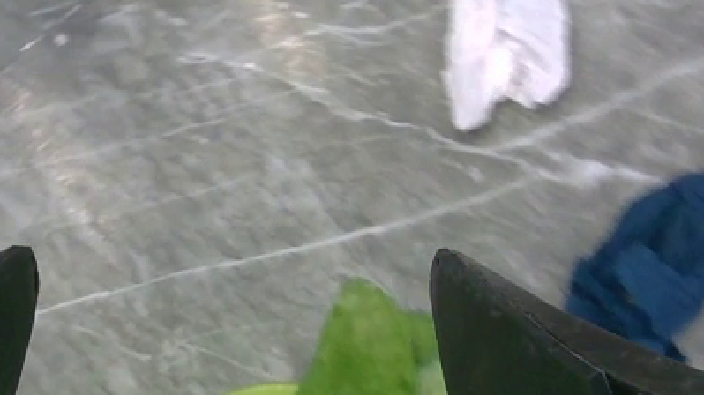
From the camera's viewpoint, would 'go left of the white wad located at 507,46' be a good hint for finding the dark blue wad located at 662,258? no
Of the dark blue wad located at 662,258 or the white wad located at 507,46, which would a right-moving sweep hit last? the dark blue wad
If you slide a sheet of paper up over the printed photo from its bottom edge, which of the dark blue wad located at 662,258 or the white wad located at 507,46 gets hidden first? the dark blue wad
